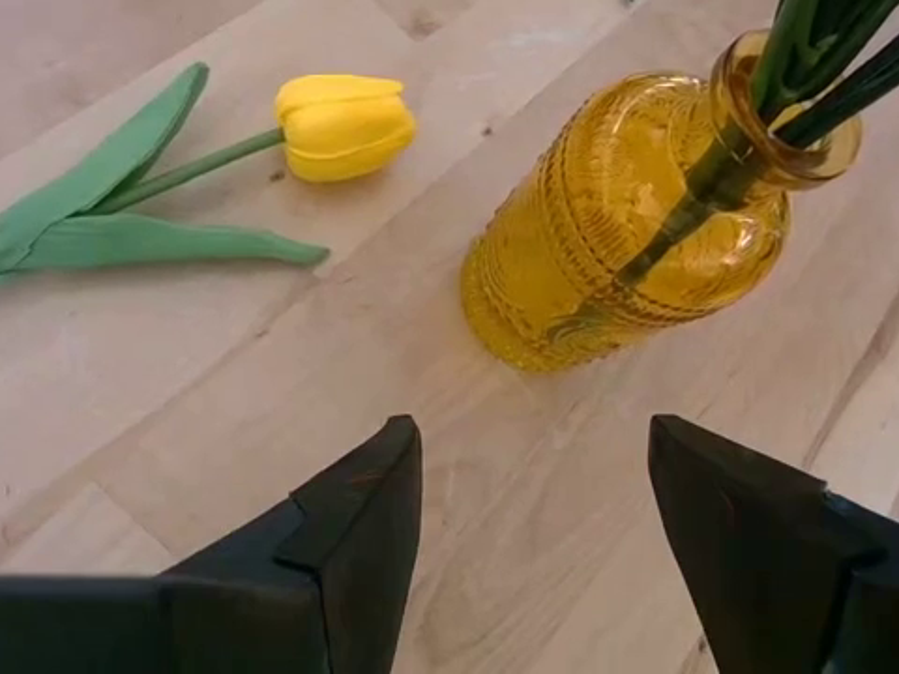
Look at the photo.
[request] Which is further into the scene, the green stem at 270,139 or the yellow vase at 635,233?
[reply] green stem
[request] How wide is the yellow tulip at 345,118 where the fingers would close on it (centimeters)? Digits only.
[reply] 4.3
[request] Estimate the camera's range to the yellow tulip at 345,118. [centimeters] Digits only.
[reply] 19.3
